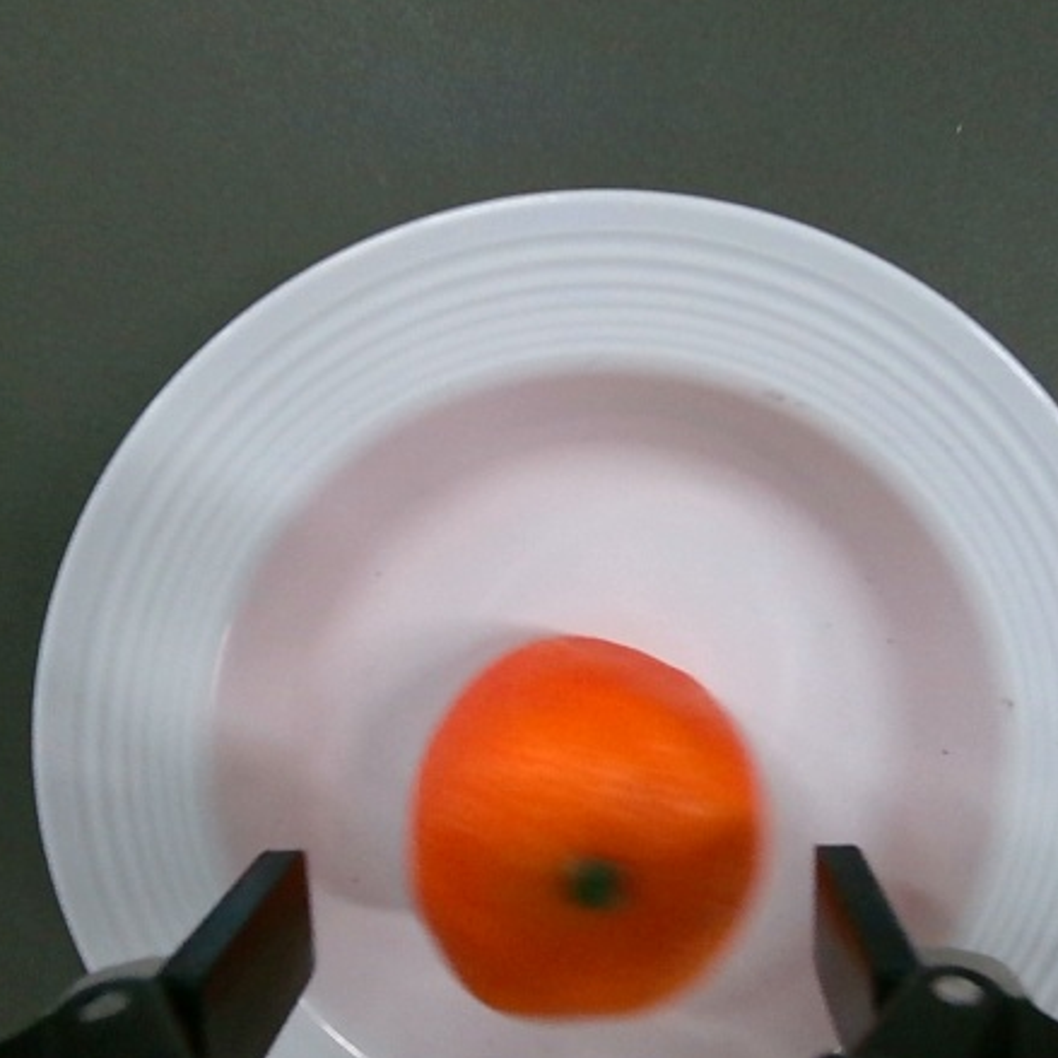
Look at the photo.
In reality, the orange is 2.4 in wide.
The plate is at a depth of 7.3 in.
